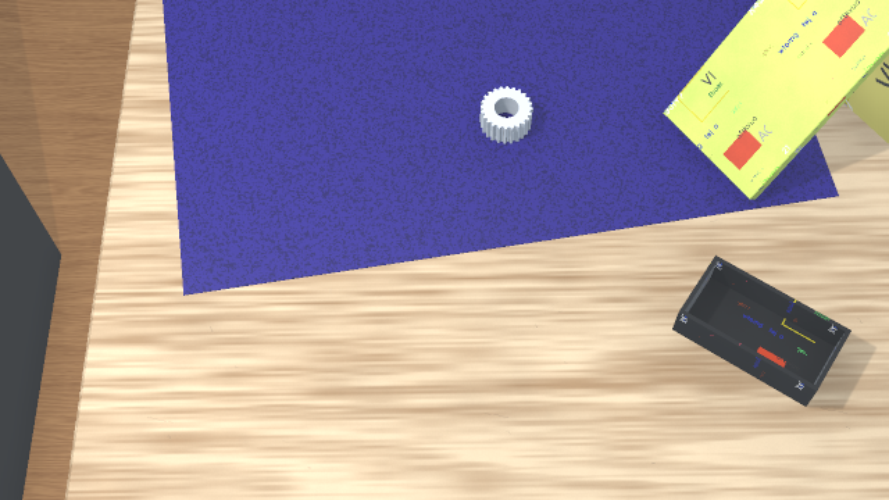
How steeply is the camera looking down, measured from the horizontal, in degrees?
61
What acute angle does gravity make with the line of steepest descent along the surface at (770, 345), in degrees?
90
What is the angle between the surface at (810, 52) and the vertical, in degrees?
44
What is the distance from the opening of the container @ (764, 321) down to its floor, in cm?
2.0
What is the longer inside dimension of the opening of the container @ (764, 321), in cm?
7.8
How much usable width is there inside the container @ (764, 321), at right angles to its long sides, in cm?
3.8
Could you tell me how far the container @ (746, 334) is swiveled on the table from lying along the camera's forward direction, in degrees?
55
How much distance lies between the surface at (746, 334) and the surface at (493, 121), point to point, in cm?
19.5
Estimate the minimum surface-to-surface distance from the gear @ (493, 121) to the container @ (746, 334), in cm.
14.0
